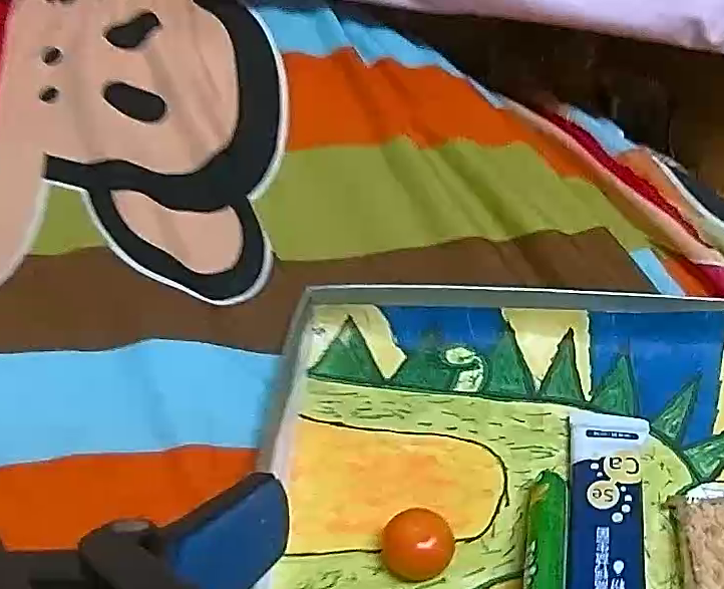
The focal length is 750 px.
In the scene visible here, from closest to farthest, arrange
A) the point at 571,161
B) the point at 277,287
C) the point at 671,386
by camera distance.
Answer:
the point at 671,386 < the point at 277,287 < the point at 571,161

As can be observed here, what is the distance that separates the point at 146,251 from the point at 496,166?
0.245 metres

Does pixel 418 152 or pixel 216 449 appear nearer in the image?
pixel 216 449

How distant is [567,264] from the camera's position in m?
0.473

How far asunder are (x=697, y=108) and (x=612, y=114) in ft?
0.350

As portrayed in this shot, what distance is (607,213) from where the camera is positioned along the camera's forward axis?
1.690 ft

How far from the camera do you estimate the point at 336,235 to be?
488mm

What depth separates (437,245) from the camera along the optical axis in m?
0.487

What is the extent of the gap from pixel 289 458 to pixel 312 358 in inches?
2.97

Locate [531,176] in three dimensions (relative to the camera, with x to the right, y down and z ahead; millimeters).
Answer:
(119, -84, 512)

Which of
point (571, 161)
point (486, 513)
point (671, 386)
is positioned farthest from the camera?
point (571, 161)

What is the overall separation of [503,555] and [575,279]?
197 millimetres

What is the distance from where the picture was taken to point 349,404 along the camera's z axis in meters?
0.428

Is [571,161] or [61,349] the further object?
[571,161]

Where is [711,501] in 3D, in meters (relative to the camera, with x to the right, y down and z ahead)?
(0.175, 0.108, 0.341)

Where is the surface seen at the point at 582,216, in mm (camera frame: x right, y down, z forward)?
(151, -55, 498)

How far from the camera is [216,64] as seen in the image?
52.1 centimetres

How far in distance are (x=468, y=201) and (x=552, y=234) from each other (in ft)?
0.202

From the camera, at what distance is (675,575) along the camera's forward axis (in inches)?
12.95

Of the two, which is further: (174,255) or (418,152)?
(418,152)

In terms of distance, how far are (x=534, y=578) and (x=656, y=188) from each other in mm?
364

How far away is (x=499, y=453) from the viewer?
396 mm

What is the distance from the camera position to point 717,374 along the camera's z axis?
1.400 feet
